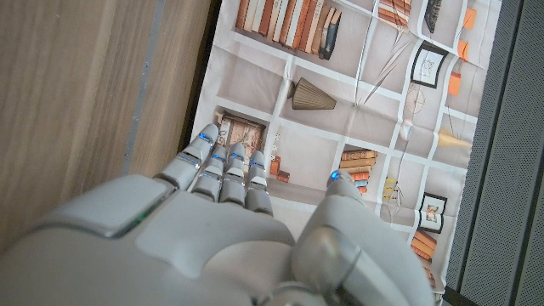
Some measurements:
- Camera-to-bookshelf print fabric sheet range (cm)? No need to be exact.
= 53
